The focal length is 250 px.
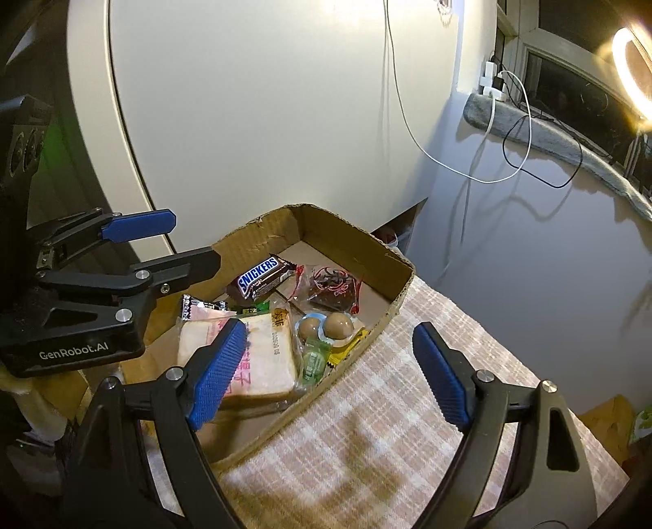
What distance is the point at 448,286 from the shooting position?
75.3 cm

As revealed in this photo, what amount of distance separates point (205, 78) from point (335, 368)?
272mm

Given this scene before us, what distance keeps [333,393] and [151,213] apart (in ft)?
0.680

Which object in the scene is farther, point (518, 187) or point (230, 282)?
point (518, 187)

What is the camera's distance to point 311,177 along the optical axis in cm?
34.6

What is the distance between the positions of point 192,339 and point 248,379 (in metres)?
0.067

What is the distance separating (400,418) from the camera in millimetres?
180

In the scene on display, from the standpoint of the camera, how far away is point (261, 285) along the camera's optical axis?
247 millimetres

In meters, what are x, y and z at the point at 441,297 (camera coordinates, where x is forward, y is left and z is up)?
(0.270, -0.134, -0.048)

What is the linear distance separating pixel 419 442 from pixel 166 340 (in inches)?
10.58

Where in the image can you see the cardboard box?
(401,281)

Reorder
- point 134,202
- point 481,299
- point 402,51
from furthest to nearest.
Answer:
point 481,299, point 402,51, point 134,202

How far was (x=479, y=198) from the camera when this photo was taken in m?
0.542

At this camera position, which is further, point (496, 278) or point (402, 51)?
point (496, 278)

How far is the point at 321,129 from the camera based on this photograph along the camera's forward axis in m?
0.305

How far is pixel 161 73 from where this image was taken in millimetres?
139

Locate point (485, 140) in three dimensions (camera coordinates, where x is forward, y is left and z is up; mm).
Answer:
(449, -366, 268)

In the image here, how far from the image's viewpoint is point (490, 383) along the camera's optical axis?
0.062 m
